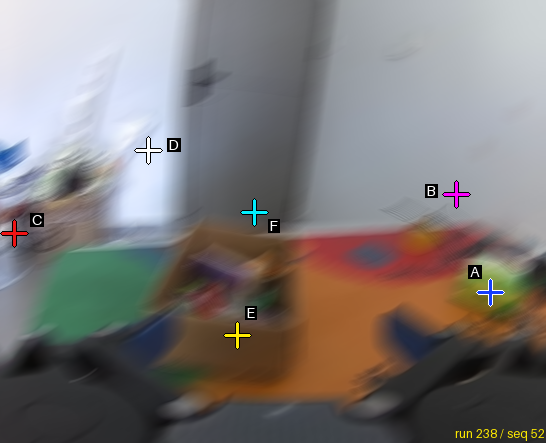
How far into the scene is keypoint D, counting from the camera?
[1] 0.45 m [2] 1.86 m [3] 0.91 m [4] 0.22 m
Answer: 2
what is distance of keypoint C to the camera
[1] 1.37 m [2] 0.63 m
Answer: 1
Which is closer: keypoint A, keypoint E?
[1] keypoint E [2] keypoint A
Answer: 1
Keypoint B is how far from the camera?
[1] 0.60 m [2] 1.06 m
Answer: 2
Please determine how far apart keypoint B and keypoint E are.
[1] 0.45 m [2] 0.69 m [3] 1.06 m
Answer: 3
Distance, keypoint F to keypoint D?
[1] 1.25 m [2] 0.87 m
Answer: 2
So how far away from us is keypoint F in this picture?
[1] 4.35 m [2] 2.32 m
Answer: 2
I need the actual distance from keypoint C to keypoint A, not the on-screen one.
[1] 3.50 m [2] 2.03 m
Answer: 2
